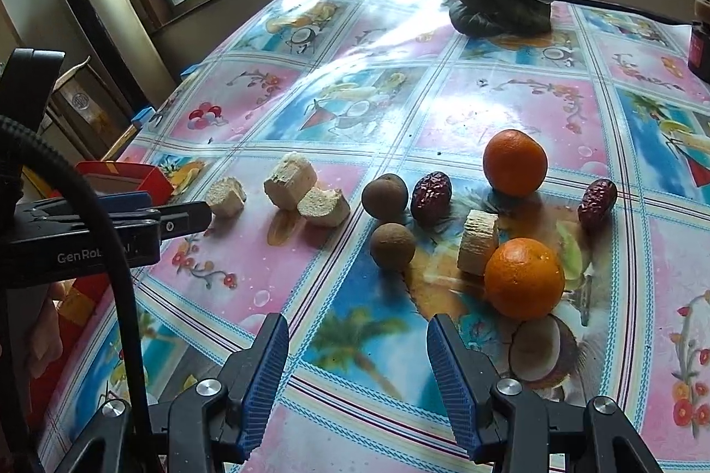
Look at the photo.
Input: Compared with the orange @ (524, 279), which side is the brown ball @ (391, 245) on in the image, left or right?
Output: left
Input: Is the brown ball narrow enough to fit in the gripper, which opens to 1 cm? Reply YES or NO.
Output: NO.
